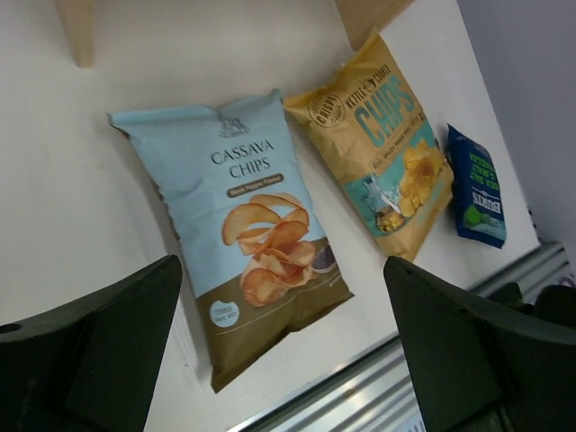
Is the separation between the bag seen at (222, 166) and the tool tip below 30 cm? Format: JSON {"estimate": true}
